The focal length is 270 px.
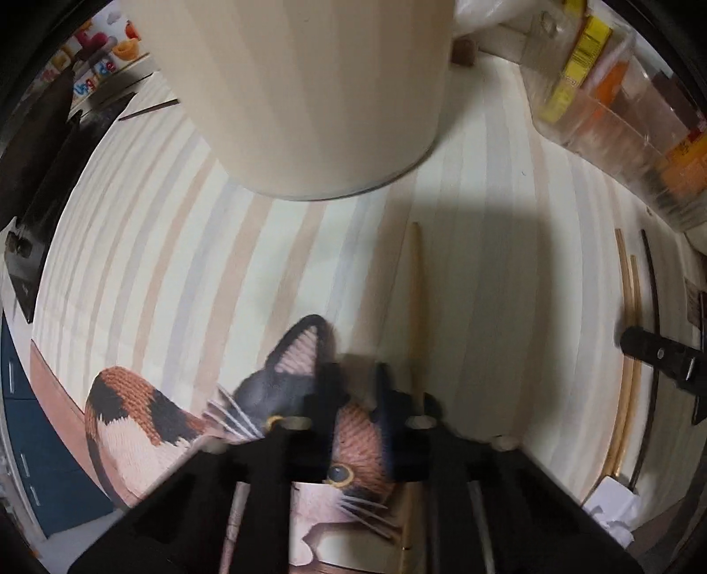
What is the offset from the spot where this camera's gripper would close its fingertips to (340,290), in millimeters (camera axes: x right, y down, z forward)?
(-11, -42, 33)

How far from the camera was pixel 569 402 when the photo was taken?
0.452 feet

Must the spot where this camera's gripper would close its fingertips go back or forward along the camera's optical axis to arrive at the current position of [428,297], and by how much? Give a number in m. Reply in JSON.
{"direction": "forward", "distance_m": 0.029}

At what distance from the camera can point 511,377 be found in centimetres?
14.6

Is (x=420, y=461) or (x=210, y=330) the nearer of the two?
(x=420, y=461)

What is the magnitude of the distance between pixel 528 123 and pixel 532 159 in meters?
0.052

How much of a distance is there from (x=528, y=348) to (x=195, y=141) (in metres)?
0.358

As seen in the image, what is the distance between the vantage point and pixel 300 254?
17.1 centimetres

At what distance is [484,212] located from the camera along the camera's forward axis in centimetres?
16.9

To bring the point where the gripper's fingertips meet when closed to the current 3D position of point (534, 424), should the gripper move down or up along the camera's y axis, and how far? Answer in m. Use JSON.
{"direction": "down", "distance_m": 0.048}

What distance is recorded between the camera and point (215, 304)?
166 millimetres

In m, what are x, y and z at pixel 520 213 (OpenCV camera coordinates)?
(0.123, -0.068, 0.166)

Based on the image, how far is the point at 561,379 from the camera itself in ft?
0.465

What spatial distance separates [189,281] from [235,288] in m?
0.044

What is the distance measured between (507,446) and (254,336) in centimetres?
14.9

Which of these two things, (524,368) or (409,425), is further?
(524,368)

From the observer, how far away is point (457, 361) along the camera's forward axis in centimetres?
15.1

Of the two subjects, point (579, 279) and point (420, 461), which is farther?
point (579, 279)

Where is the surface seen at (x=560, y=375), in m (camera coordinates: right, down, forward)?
(0.143, 0.052, 0.142)

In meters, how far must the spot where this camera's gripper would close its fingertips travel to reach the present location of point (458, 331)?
0.069

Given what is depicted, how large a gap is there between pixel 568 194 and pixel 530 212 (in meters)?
0.059

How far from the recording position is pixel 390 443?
73mm

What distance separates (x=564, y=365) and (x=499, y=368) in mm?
57

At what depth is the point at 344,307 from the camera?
16.1cm

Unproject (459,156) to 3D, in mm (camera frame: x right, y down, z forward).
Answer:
(82, -117, 179)
